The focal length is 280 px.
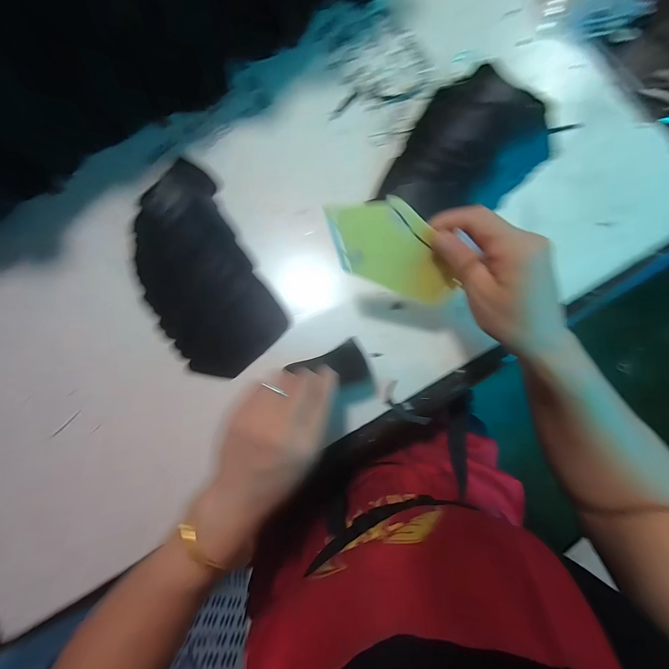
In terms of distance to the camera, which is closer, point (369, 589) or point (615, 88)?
point (369, 589)

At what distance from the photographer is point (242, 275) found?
0.34m

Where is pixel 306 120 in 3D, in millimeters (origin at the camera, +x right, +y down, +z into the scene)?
(-36, -276, 366)

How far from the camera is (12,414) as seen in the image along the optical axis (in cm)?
34.6

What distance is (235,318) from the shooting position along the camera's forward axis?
0.33 m

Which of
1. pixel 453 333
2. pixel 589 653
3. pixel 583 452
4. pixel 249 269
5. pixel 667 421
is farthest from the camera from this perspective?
pixel 667 421

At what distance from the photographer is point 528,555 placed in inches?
7.23

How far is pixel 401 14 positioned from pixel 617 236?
0.40 m

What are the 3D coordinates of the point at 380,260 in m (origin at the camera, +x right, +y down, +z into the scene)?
(0.041, -0.066, 0.252)

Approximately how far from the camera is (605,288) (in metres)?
0.33

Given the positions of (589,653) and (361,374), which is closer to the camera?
(589,653)

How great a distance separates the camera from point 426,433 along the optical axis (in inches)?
16.37

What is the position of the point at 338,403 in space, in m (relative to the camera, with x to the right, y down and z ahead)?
(0.004, 0.077, 0.314)

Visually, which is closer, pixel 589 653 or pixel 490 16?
pixel 589 653

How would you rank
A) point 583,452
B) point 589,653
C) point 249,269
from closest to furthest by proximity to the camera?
point 589,653 < point 583,452 < point 249,269

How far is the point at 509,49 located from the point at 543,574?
1.813ft

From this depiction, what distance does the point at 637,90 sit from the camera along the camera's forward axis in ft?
1.13

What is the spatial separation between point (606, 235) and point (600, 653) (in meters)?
0.37

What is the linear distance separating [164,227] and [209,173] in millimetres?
94

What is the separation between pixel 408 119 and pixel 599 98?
226 mm

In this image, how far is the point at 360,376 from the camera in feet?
1.05

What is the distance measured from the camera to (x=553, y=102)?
0.34m

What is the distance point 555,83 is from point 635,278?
0.25m
